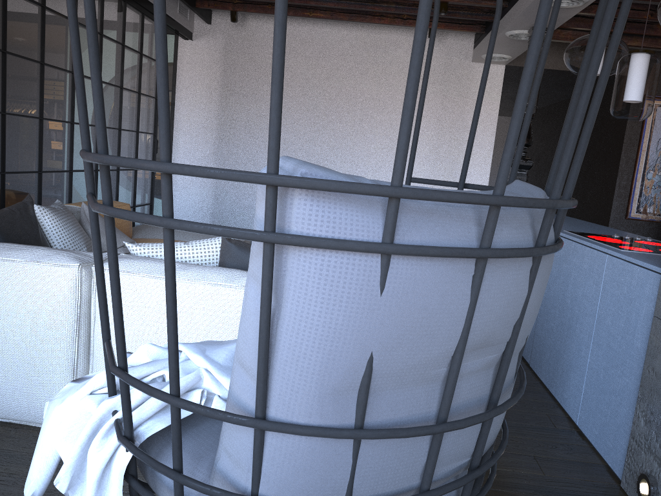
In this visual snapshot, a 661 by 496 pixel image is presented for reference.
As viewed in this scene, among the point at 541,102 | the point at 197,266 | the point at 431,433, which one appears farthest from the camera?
the point at 541,102

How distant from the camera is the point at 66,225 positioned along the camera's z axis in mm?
3064

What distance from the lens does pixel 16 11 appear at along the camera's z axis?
3632mm

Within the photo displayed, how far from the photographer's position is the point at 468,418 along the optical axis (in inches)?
26.8

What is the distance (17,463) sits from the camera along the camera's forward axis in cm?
192

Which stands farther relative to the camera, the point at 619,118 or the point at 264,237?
the point at 619,118

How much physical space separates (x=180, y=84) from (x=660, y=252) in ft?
19.5

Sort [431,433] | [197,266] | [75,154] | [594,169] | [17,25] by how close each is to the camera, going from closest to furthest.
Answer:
[431,433] → [197,266] → [17,25] → [75,154] → [594,169]

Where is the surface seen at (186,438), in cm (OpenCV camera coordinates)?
(-20, 27, 81)

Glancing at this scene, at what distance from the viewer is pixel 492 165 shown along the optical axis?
499 inches

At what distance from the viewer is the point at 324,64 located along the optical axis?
691cm

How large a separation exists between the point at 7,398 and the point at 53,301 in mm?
415

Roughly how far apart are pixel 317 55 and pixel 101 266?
655cm

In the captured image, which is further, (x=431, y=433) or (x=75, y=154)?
(x=75, y=154)

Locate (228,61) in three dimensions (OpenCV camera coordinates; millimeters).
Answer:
(-1240, -2317, 6983)

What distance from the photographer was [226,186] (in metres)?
7.22

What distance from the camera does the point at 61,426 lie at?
83cm

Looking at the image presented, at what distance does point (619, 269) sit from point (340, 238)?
218 cm

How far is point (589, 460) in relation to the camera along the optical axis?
2.35m

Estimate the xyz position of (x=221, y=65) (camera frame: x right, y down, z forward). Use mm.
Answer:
(-1338, -2275, 6999)

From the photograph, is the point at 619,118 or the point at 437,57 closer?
the point at 619,118

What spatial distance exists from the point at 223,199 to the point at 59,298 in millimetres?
5251

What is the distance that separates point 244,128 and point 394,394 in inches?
266
